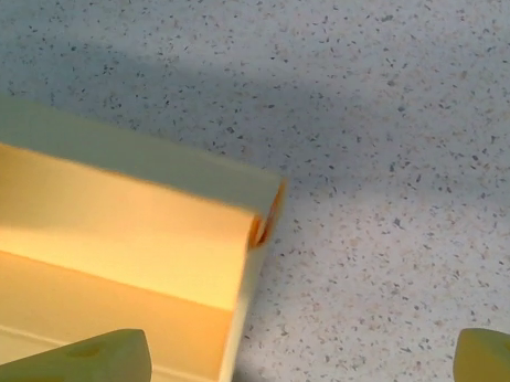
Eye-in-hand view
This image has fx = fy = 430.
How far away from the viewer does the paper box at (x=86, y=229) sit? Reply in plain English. The paper box sits about 0.212 m away.
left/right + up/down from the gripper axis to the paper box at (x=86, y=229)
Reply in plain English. Move 0.105 m left and 0.039 m down.
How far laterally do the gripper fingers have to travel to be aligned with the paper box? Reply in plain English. My estimate is 0.105 m left.
